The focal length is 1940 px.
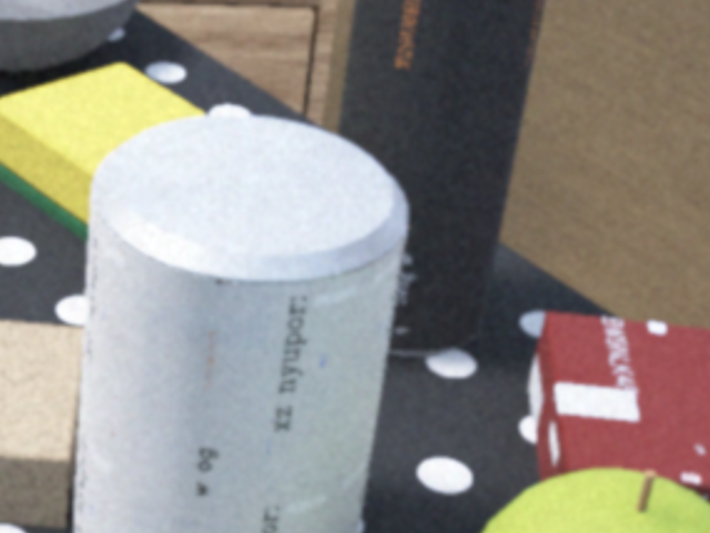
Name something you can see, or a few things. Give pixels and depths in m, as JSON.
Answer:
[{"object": "box", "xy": [1, 424], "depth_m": 0.502}]

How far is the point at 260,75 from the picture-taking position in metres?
1.58

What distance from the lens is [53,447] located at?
49.7cm

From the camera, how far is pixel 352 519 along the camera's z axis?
1.593 ft

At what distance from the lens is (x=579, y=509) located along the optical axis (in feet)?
1.43

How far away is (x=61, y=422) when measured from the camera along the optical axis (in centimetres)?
50.7
